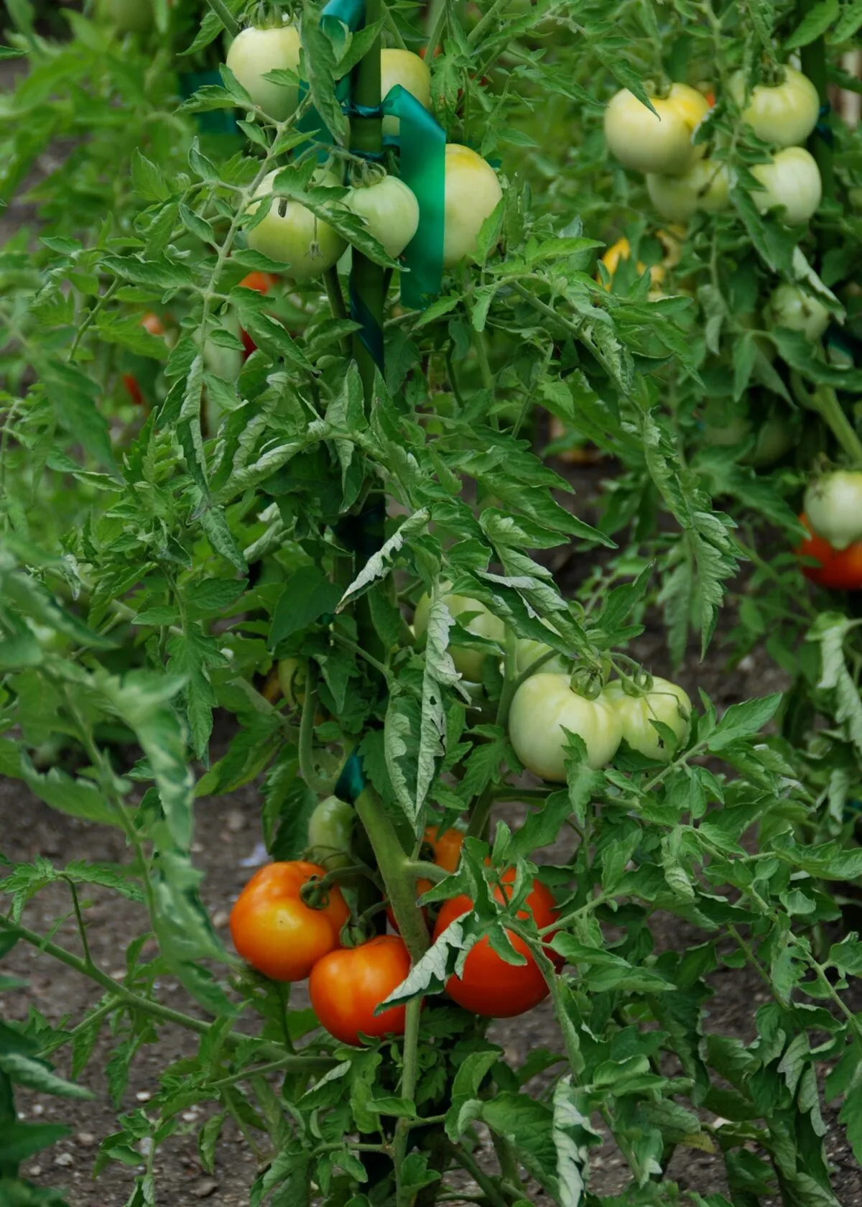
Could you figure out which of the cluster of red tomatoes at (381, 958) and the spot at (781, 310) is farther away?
the spot at (781, 310)
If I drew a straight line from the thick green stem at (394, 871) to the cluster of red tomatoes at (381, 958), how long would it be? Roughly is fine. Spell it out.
five centimetres
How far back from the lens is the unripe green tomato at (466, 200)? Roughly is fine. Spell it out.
one hundred nineteen centimetres
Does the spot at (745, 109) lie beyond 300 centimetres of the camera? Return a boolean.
false
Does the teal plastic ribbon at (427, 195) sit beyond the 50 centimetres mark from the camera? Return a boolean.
true
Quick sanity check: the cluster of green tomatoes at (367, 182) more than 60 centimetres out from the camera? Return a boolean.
true
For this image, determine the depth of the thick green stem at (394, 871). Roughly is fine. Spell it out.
one hundred twenty-six centimetres
